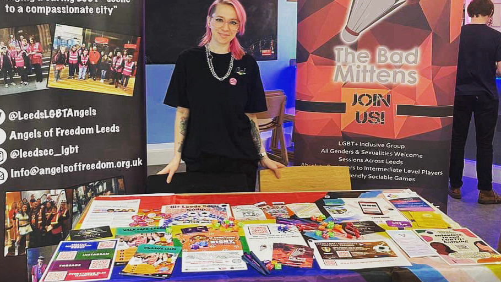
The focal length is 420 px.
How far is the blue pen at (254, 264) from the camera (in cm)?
122.3
